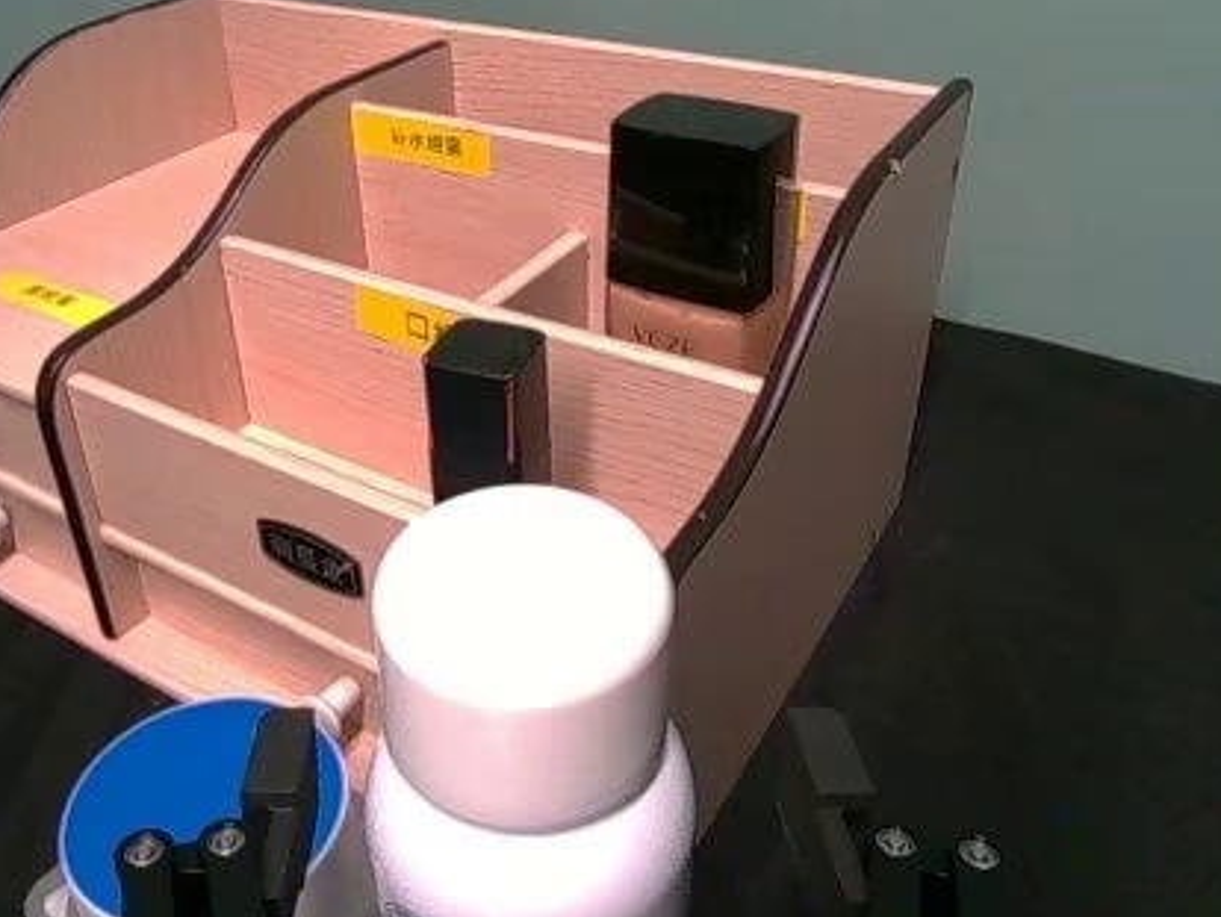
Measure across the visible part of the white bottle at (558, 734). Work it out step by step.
True size ~ 3.5 cm
Opposite edges: (382, 747), (670, 727)
Size in pixels = sqrt((670 - 382)**2 + (747 - 727)**2) = 289 px
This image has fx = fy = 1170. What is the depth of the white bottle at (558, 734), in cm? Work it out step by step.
Depth = focal length * true size / size in pixels = 1170 * 3.5 / 289 = 14.2 cm
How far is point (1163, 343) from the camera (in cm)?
44.2
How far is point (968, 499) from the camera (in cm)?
37.2
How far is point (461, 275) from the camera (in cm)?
35.5
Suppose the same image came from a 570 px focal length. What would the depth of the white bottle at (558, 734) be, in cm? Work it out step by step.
Depth = focal length * true size / size in pixels = 570 * 3.5 / 289 = 6.9 cm
